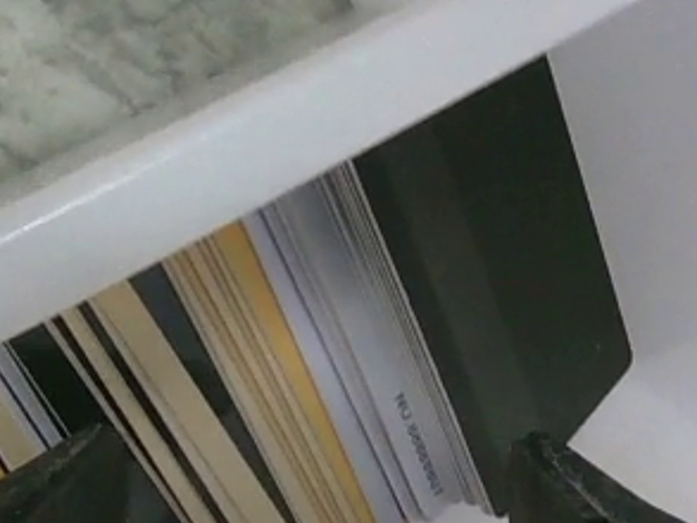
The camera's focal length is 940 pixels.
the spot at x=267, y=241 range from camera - 0.155 m
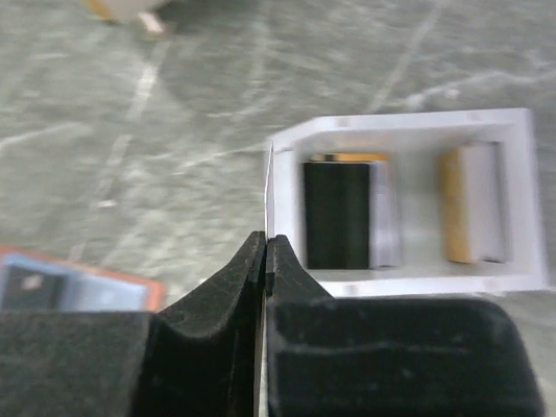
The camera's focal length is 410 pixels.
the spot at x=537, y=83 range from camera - 0.343 m
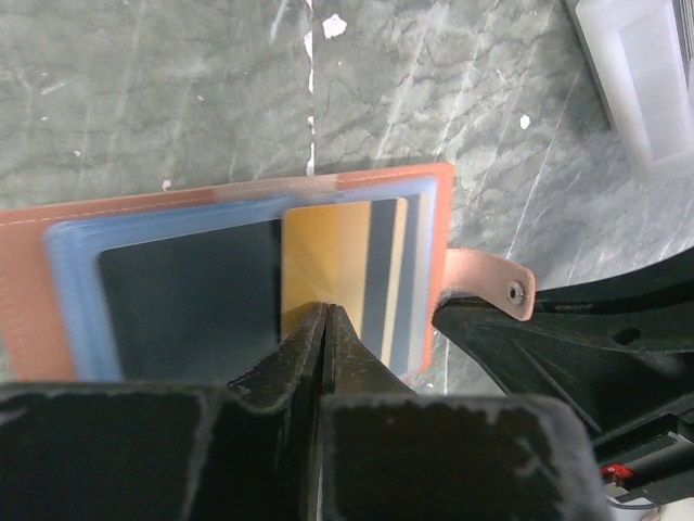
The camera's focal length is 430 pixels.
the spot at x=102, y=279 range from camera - 0.120 m
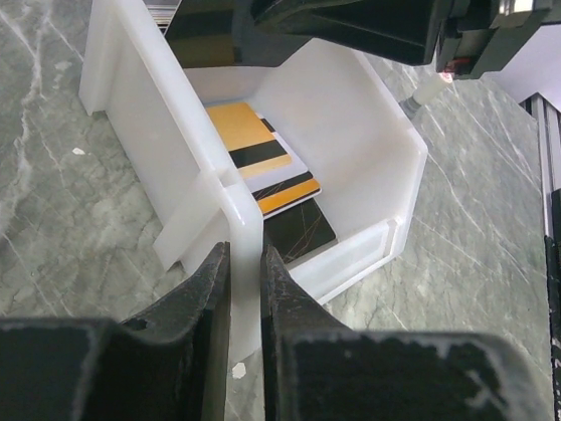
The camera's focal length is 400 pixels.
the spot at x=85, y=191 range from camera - 0.182 m
